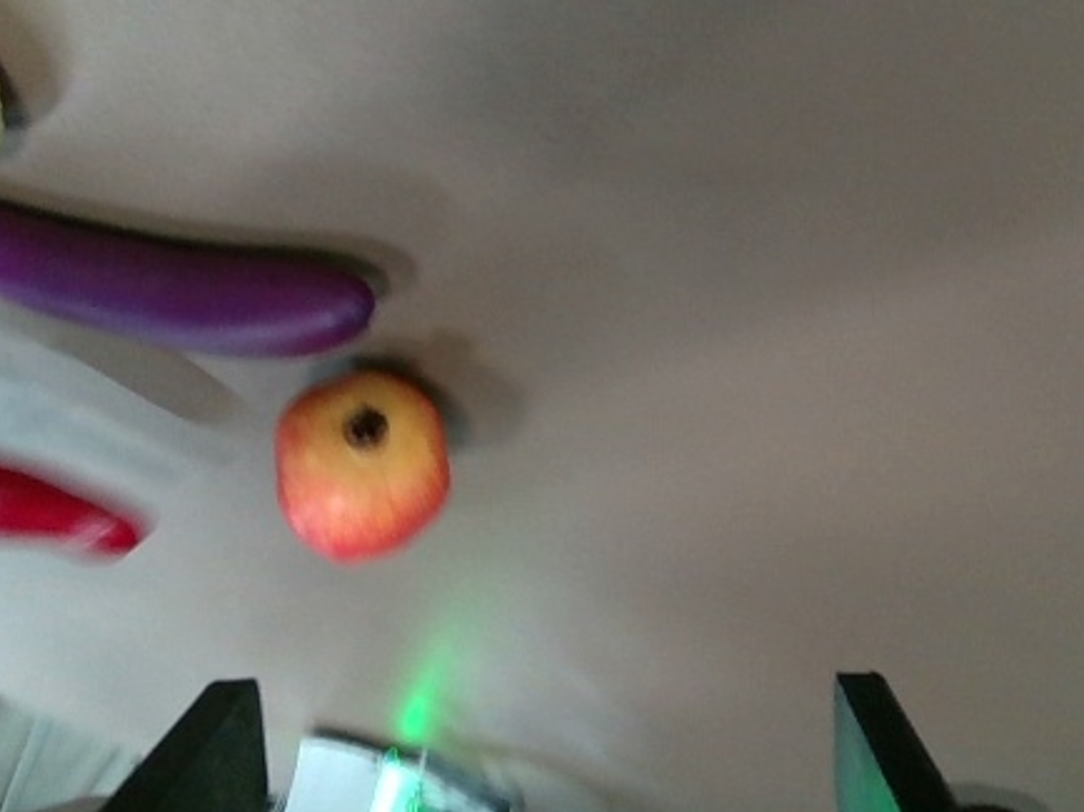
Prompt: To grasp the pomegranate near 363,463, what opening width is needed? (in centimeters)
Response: Approximately 6.8 centimeters.

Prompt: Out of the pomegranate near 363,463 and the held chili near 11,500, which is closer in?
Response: The pomegranate.

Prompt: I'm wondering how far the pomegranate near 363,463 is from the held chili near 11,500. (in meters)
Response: Approximately 0.248 meters.

